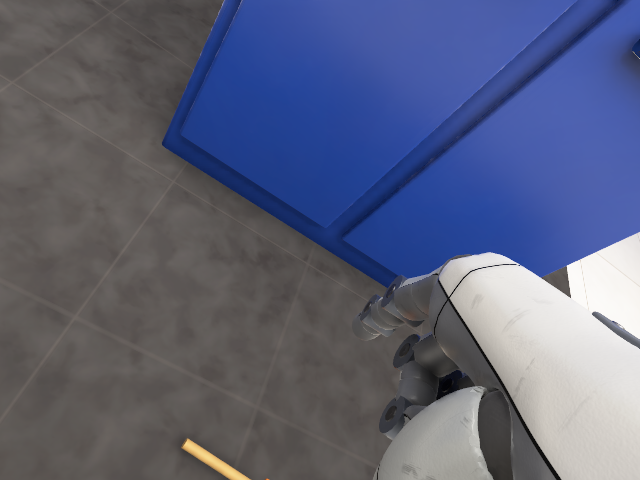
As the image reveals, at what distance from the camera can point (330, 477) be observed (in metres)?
0.60

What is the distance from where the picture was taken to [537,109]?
506mm

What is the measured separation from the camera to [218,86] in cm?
59.1

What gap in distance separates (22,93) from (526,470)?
75.2 centimetres

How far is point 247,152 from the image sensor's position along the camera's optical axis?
661 millimetres

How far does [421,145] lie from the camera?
0.59m

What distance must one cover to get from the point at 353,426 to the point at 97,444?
0.34m

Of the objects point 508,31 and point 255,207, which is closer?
point 508,31

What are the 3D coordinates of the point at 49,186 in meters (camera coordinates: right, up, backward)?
(-0.351, 0.069, -0.587)

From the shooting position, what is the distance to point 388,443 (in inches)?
26.60

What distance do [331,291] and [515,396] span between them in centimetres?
67.4

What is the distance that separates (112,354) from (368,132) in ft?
1.36

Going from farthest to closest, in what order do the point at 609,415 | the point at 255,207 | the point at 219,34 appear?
1. the point at 255,207
2. the point at 219,34
3. the point at 609,415

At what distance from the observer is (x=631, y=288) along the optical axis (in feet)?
4.69

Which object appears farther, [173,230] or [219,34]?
[173,230]

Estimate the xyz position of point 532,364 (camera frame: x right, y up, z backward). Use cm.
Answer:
(4.1, -2.4, -8.6)

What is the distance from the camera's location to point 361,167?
62.8 cm

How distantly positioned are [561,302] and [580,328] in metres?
0.01

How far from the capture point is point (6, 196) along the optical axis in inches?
21.75

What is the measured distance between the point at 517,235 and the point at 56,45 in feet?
2.46

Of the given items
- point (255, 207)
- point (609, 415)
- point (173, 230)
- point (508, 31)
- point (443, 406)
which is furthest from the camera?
point (255, 207)

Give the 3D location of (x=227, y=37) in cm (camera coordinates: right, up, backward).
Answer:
(-11.0, 24.1, -53.8)

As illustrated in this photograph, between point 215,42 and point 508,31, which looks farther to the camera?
point 215,42
